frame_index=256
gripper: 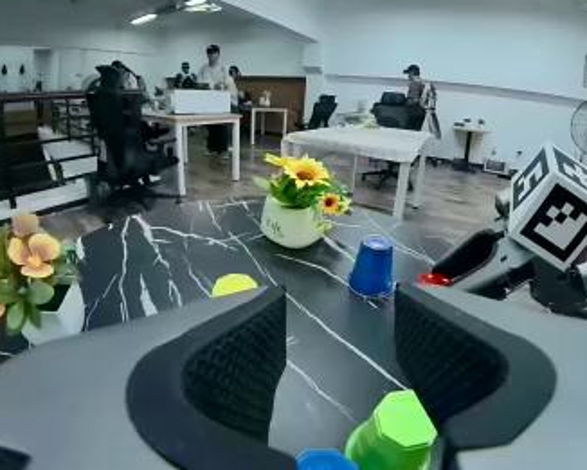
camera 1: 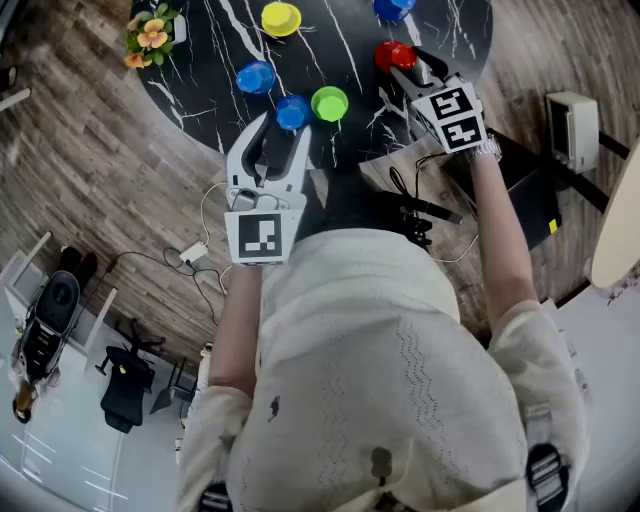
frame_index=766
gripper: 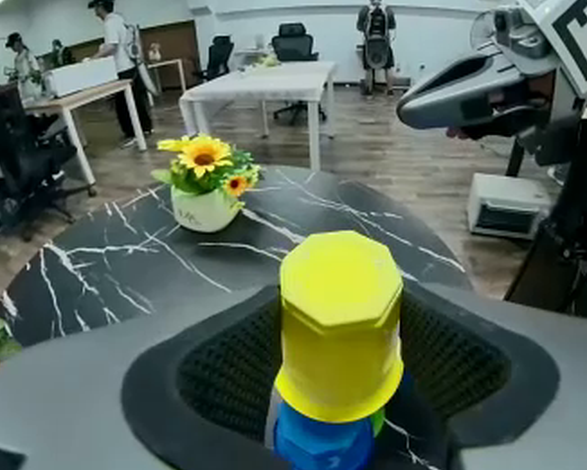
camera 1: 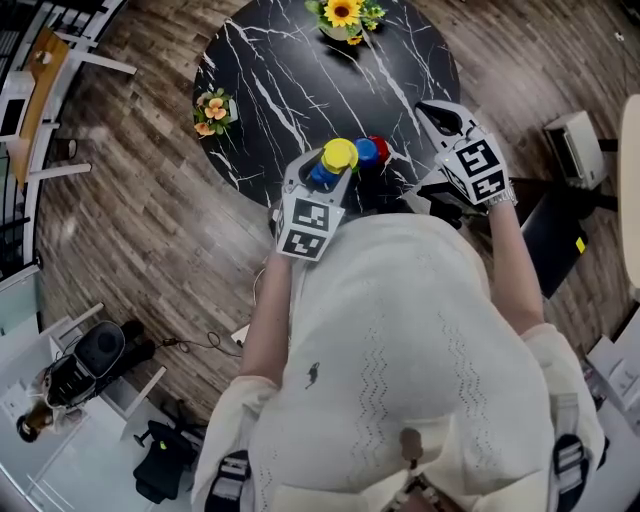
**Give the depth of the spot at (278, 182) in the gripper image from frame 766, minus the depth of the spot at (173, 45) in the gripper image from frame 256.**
-4.51 meters

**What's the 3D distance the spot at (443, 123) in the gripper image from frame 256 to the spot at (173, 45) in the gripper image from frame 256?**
6.17 meters

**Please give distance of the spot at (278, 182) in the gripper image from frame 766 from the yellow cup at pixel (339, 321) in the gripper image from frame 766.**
0.57 meters

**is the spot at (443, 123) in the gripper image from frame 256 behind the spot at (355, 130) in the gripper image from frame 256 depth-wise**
yes

